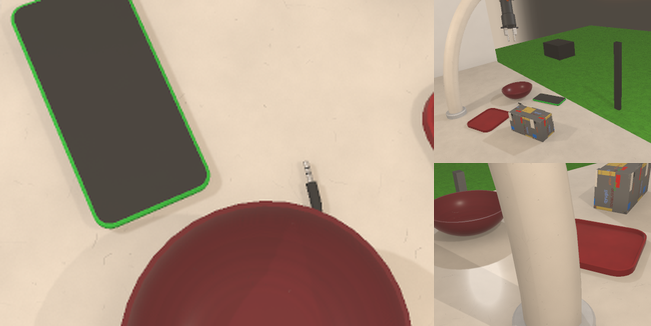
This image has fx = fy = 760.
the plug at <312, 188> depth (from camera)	46.3 centimeters
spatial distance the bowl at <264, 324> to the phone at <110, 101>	16.1 centimeters
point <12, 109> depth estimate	47.1 centimeters
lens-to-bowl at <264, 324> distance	44.5 centimeters
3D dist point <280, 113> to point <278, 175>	4.0 centimeters
